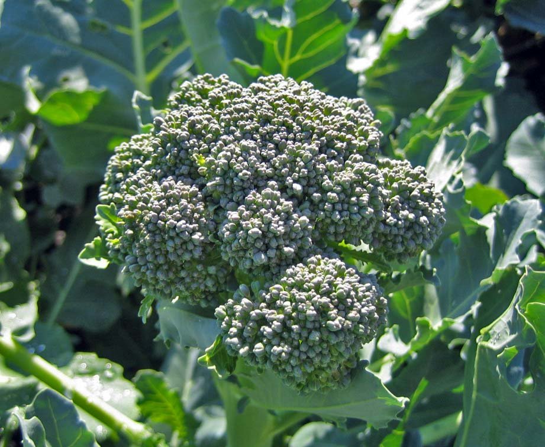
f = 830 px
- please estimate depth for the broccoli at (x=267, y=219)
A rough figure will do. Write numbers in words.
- Twenty-nine centimetres.
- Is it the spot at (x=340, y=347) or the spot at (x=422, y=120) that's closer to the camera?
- The spot at (x=340, y=347).
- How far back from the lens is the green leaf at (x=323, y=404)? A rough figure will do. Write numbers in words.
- Thirty centimetres.
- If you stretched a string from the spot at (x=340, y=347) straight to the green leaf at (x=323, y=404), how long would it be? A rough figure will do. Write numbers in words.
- Four centimetres.
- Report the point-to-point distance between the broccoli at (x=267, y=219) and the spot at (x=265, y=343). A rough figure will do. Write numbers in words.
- Four centimetres.
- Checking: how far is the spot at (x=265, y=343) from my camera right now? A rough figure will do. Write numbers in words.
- Twenty-eight centimetres.
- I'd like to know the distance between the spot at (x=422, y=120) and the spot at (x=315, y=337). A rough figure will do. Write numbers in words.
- Fifteen centimetres.
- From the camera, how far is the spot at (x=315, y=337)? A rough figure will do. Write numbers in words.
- Twenty-seven centimetres.
